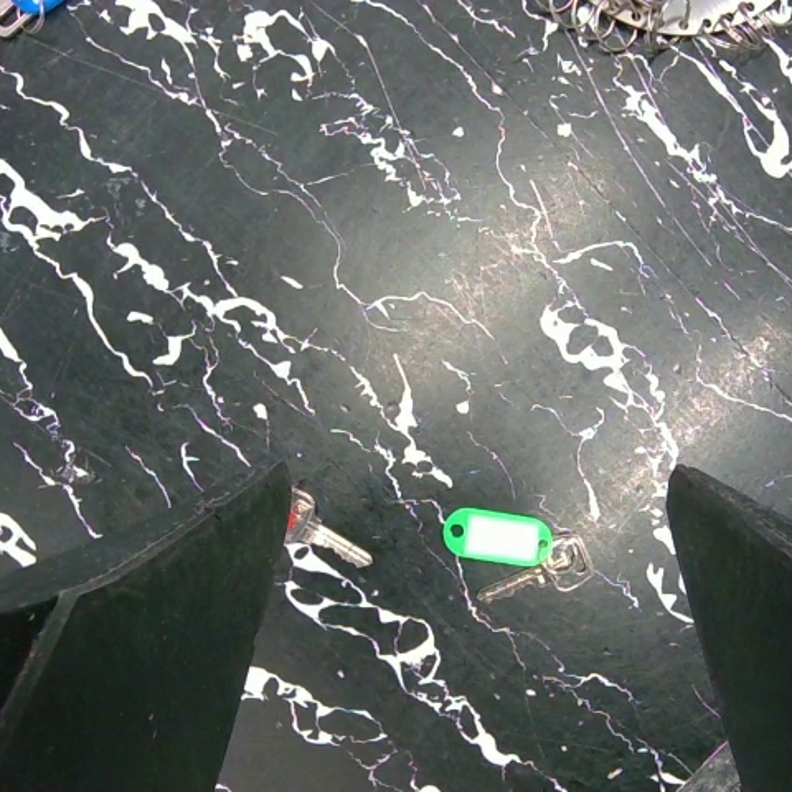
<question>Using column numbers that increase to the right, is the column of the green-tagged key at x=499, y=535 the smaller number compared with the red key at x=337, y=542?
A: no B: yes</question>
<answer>A</answer>
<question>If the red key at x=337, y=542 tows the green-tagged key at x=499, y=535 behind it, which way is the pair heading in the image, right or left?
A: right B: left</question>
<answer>B</answer>
